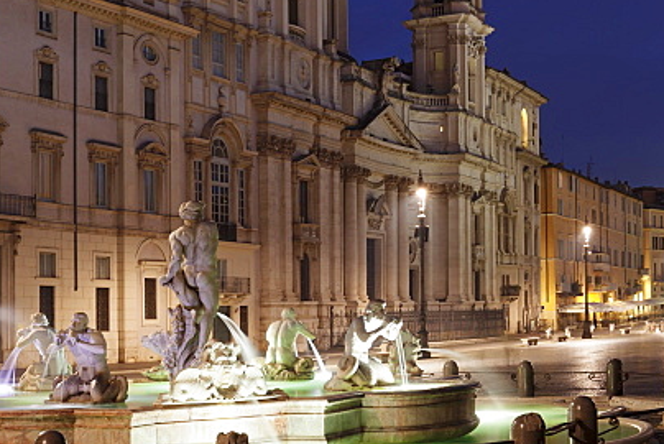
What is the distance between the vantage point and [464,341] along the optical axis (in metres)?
77.4

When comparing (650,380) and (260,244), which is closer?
(650,380)

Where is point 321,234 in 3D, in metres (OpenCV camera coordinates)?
(-0.51, 0.55, 70.95)

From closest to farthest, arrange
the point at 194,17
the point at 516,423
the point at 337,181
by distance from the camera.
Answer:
the point at 516,423
the point at 194,17
the point at 337,181

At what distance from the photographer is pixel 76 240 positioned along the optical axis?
52.8m

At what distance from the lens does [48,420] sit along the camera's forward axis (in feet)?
62.9

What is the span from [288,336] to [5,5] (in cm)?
2804

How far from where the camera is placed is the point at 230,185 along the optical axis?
209ft

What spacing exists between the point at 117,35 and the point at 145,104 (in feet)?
10.0

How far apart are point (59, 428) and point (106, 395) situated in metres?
1.47

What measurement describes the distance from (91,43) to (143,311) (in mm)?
10043

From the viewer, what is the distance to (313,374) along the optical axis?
26064 mm

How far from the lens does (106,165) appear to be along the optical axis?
54.9 m

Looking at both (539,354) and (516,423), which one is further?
(539,354)

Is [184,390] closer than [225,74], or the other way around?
[184,390]

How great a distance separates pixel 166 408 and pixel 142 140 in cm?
3751

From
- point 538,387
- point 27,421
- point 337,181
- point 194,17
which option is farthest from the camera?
point 337,181

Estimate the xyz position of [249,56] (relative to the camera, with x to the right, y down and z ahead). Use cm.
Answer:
(-357, -710, 6474)

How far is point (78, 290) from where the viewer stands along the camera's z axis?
52621 mm

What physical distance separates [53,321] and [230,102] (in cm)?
1522

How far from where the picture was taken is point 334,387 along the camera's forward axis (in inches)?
925

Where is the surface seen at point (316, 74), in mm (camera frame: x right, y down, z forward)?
(-741, -6955, 71371)

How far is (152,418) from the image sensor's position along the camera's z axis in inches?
772
